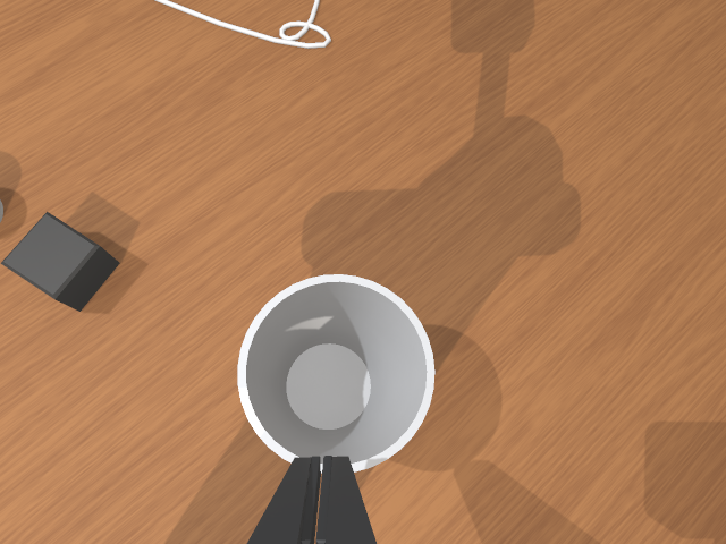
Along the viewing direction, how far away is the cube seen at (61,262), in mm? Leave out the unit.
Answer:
257
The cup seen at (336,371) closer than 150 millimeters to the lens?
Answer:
No.
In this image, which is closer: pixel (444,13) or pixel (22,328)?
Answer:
pixel (22,328)
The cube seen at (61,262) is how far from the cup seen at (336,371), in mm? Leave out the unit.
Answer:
144
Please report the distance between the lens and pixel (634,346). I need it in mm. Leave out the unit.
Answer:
307
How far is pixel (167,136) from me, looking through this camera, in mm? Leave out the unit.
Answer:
314
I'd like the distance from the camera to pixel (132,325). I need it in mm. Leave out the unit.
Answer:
283
